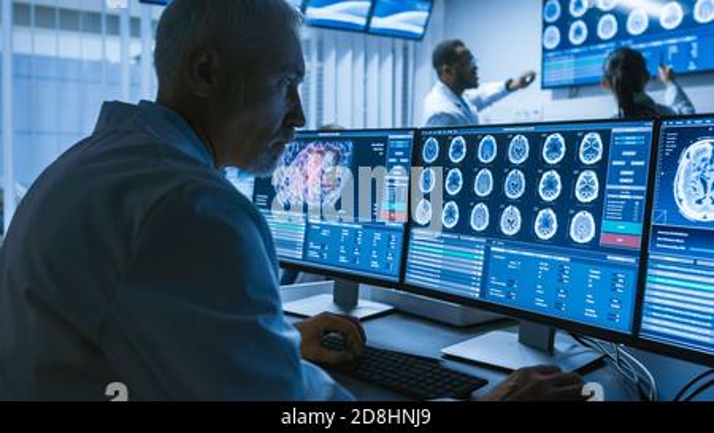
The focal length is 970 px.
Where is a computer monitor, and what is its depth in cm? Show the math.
Pixel: (532, 226)
Edges: (411, 229), (643, 219)
Apparent size = √((643 - 411)² + (229 - 219)²) = 232 px
Real size ≈ 41.0 cm
Depth = focal length · real size / apparent size = 970 · 41.0 / 232 = 171.4 cm
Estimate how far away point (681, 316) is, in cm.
151.8
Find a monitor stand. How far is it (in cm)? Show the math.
Pixel: (524, 349)
Edges: (441, 349), (600, 354)
Apparent size = √((600 - 441)² + (354 - 349)²) = 159 px
Real size ≈ 29.2 cm
Depth = focal length · real size / apparent size = 970 · 29.2 / 159 = 178.1 cm
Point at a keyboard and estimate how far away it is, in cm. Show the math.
Pixel: (406, 373)
Edges: (322, 344), (479, 387)
Apparent size = √((479 - 322)² + (387 - 344)²) = 163 px
Real size ≈ 27.6 cm
Depth = focal length · real size / apparent size = 970 · 27.6 / 163 = 164.2 cm
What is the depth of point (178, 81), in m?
1.485
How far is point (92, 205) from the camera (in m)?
1.303
